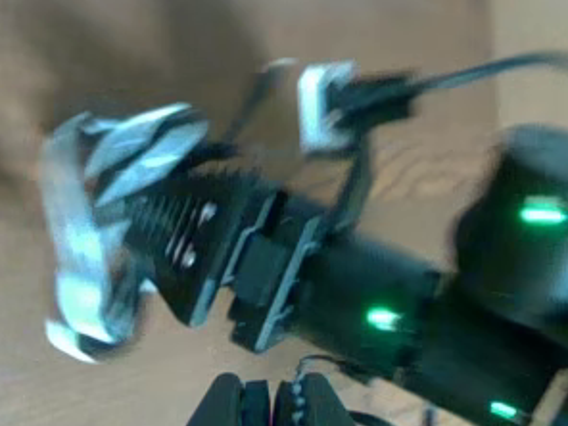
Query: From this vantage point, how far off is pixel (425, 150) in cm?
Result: 72.3 centimeters.
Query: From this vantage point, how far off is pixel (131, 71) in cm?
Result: 39.7 centimeters.
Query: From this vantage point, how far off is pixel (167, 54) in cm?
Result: 42.1 centimeters.
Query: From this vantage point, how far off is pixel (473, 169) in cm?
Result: 82.9 centimeters.
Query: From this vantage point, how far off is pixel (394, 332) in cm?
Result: 26.3 centimeters.
